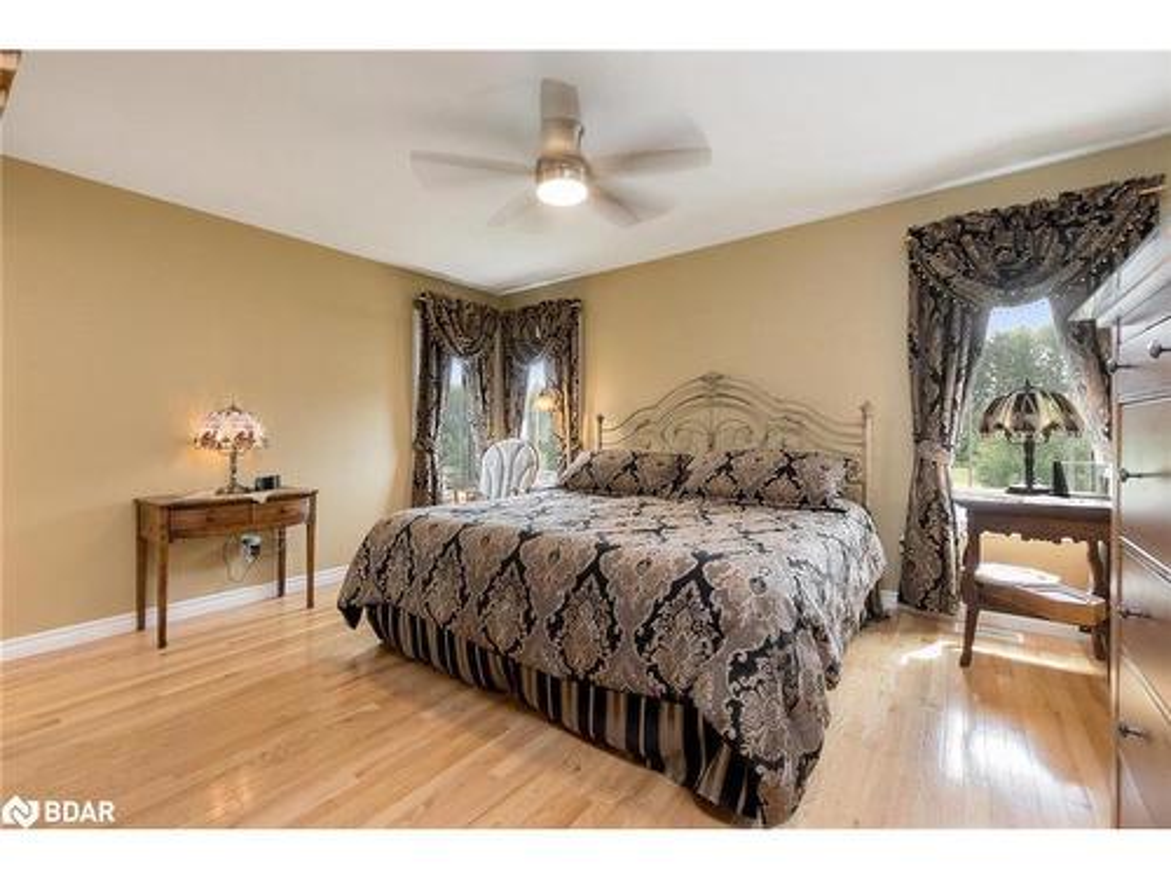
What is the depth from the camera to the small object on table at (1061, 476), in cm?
268.4
